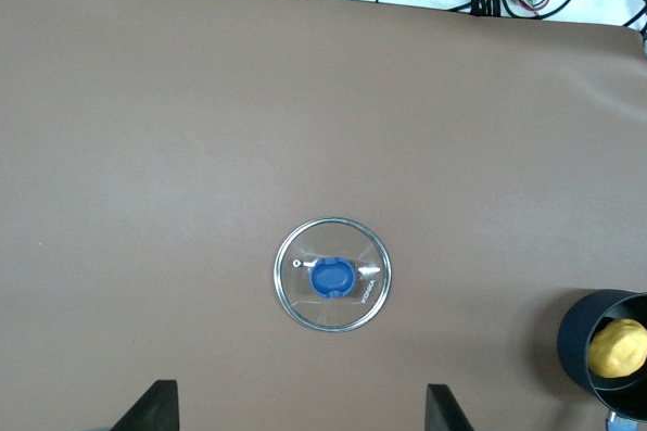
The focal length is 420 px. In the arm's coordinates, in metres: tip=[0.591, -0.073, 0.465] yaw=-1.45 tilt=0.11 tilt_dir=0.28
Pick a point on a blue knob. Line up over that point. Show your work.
Blue knob: pixel (331, 277)
Spot straight below the gripper: (328, 300)
Offset right in the picture ≈ 0.006 m
Offset up in the picture ≈ 0.032 m
Picture right, in the arm's axes = (cos(yaw), sin(yaw)) = (cos(-1.45), sin(-1.45)) = (0.121, -0.993)
Picture up, in the arm's axes = (-sin(yaw), cos(yaw)) = (0.993, 0.121)
Move = offset right × picture right + offset up × picture up = 0.006 × (0.121, -0.993) + 0.032 × (0.993, 0.121) = (0.033, -0.002) m
New position = tip + move = (0.591, -0.073) + (0.033, -0.002) = (0.624, -0.075) m
Length of the move = √(0.033² + (-0.002)²) = 0.033 m
Lined up before moving (within 0.02 m)? 0.033 ≥ 0.02, so no
